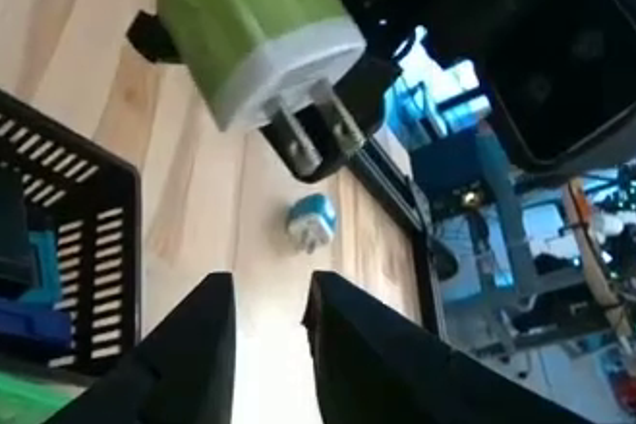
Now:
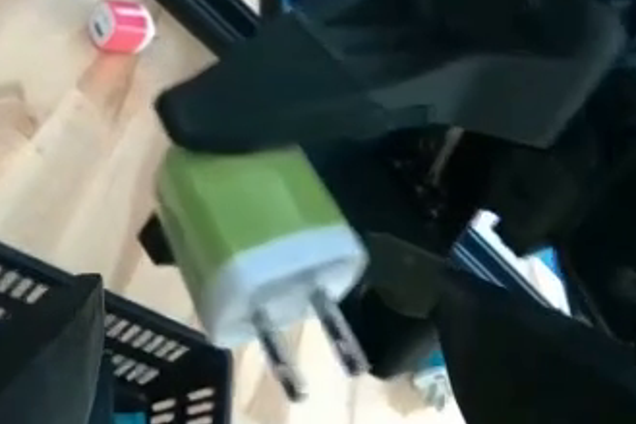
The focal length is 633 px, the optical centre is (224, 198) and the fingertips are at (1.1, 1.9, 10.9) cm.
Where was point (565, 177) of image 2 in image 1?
out of view
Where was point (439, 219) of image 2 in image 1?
[386, 30]
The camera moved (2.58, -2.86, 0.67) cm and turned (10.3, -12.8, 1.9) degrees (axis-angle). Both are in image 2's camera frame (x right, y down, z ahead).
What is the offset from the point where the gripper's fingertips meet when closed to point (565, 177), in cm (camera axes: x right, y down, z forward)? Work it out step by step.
In image 1: out of view, so can't triangulate
Depth ~ 14.7 cm
Right of the camera = (x - centre x) * depth / focal length = (565 - 224) * 14.7 / 633 = 7.9 cm
Down from the camera = (y - centre y) * depth / focal length = (177 - 198) * 14.7 / 633 = -0.5 cm
Offset = (right, down, depth) - fingertips = (7.9, -0.5, 14.7) - (1.1, 1.9, 10.9) = (6.8, -2.4, 3.8) cm
Between the fingers? no
